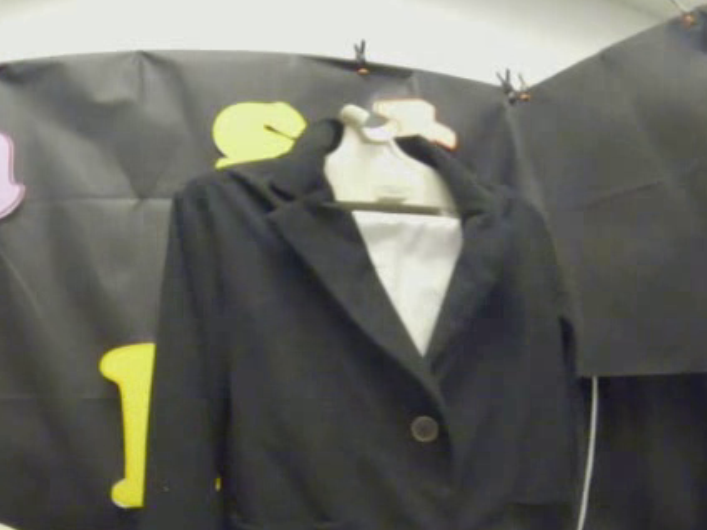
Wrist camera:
In this image, the depth of the surface at (109, 167) is roughly 899 millimeters.
The surface at (89, 184) appears at a camera distance of 869 millimeters.
The camera is separated from the surface at (577, 220) by 1057 millimeters.
The direct distance between the surface at (89, 184) and the surface at (577, 220) works out to 948 millimeters.
The surface at (184, 320) has a depth from the camera of 447 millimeters.
The surface at (120, 349) appears at a camera distance of 798 millimeters.
The distance between the camera and the surface at (456, 84) comes out to 1255 millimeters.
